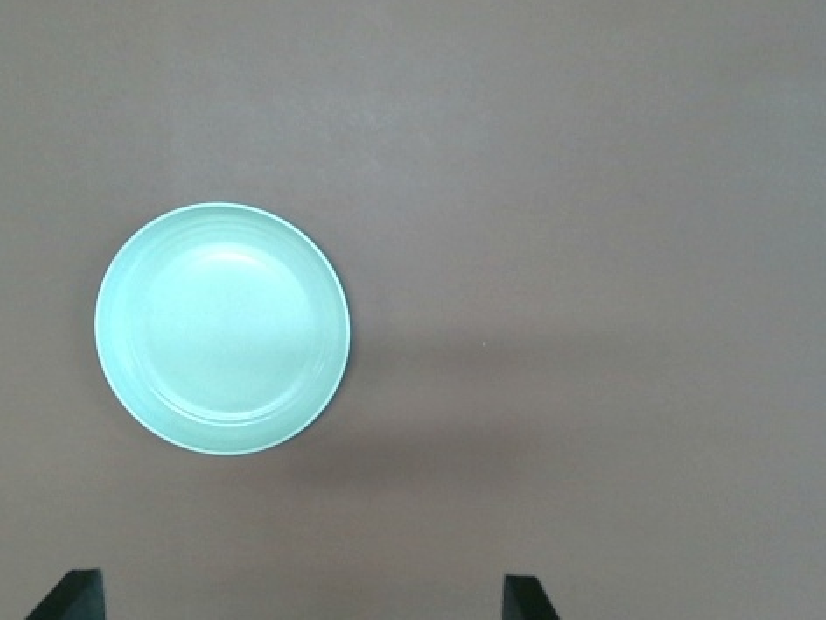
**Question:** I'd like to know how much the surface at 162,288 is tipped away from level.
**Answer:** 6 deg.

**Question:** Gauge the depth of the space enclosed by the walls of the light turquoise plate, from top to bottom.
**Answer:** 2.0 cm.

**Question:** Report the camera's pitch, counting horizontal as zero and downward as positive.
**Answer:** 82 deg.

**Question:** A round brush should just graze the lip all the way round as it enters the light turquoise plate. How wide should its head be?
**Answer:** 18.7 cm.

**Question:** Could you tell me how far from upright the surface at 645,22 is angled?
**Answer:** 90 deg.

